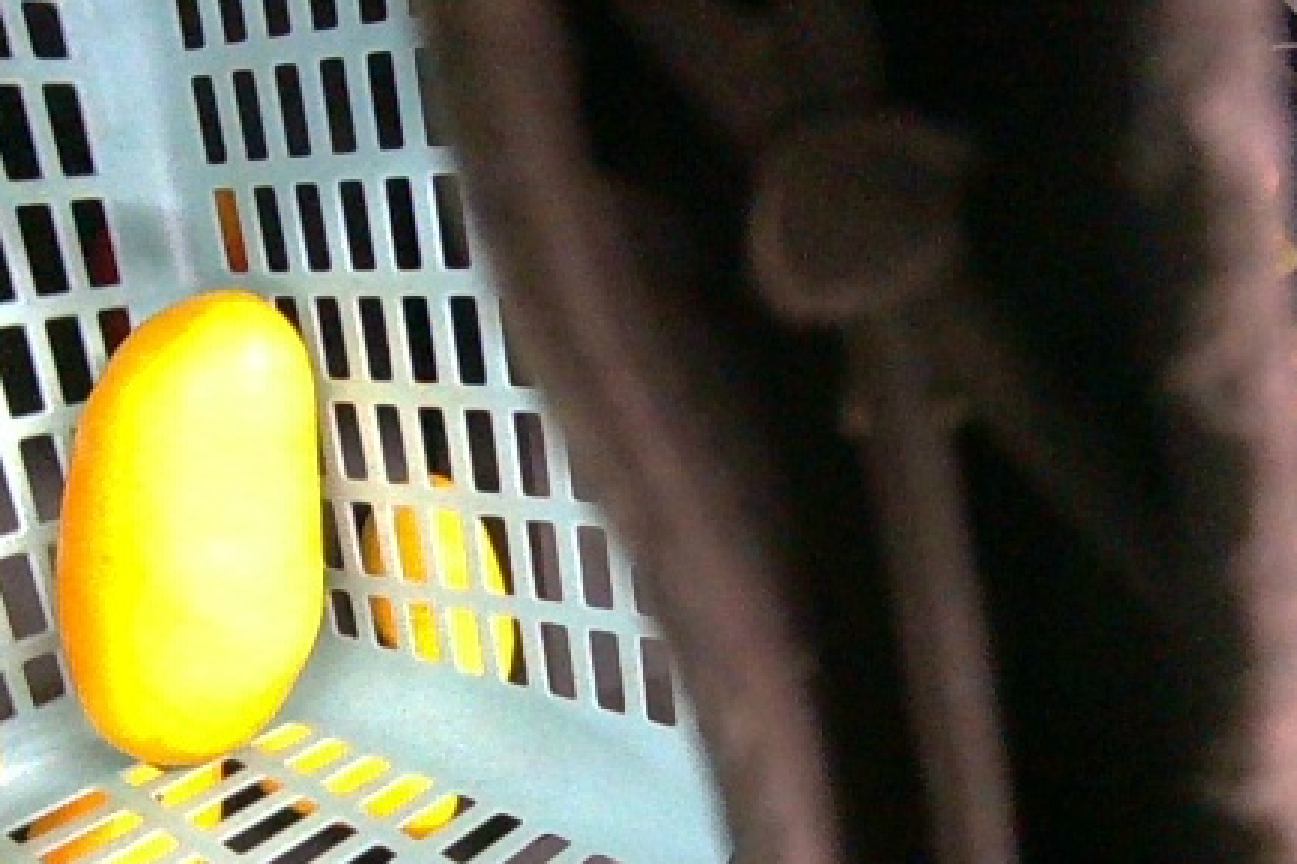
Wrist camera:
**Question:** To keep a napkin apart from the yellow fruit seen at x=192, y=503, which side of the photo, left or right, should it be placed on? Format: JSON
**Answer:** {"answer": "right"}

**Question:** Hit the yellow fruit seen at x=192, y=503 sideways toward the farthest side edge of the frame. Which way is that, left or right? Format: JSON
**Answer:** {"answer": "right"}

